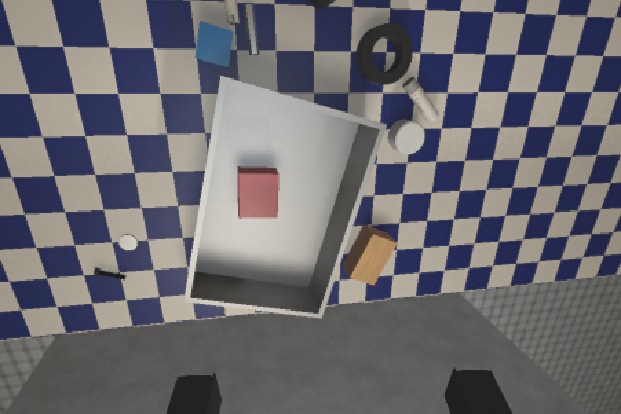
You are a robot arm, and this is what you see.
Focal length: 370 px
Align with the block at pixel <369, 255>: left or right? right
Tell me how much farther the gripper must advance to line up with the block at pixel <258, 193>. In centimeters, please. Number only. 26.2
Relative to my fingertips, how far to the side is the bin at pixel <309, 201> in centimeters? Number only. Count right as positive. -0.3
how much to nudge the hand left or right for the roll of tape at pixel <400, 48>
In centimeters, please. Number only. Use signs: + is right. 8.6
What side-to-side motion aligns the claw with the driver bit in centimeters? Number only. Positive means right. -5.6
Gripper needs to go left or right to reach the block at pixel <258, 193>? left
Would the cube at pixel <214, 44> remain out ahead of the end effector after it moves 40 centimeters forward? no
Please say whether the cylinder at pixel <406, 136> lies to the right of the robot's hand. yes
